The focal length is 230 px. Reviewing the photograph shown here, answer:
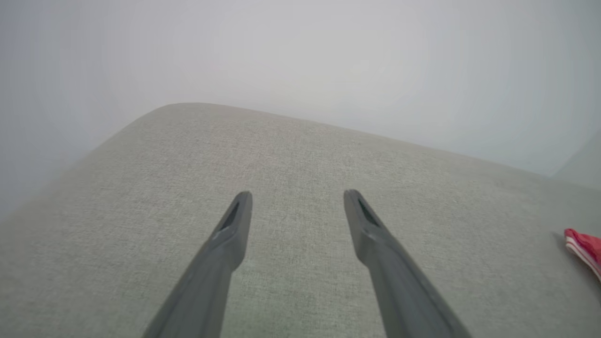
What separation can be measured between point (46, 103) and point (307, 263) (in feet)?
2.58

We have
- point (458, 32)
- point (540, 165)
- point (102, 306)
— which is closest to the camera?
point (102, 306)

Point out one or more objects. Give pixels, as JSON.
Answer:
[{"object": "garment", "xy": [584, 249]}]

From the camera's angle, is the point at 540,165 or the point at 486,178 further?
the point at 540,165

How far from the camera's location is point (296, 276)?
176 millimetres

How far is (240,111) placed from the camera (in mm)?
414

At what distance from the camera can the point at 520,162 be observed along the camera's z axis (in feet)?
2.04

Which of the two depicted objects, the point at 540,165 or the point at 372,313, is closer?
the point at 372,313

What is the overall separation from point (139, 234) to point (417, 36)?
22.69 inches

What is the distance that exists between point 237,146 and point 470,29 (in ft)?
1.73

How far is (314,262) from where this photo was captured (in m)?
0.19

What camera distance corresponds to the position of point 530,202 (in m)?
0.28

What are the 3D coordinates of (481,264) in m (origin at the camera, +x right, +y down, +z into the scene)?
(0.169, 0.095, 0.203)

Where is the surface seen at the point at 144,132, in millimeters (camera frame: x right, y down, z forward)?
(-219, -41, 328)

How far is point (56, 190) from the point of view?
0.724 ft

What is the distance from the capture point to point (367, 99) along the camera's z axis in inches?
21.89

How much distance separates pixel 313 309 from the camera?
0.16 meters

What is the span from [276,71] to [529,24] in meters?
0.54
